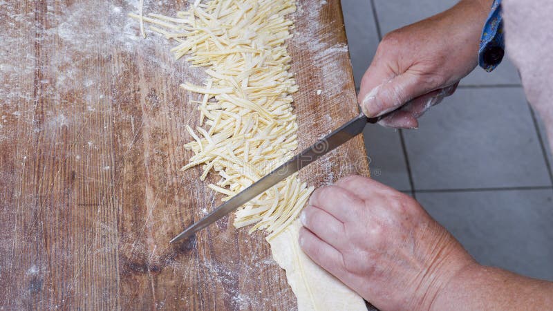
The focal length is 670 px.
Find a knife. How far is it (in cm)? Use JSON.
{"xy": [283, 171], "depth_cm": 70.4}
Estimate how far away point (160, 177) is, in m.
0.738
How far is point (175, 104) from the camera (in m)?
0.785
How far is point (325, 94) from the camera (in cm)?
79.6
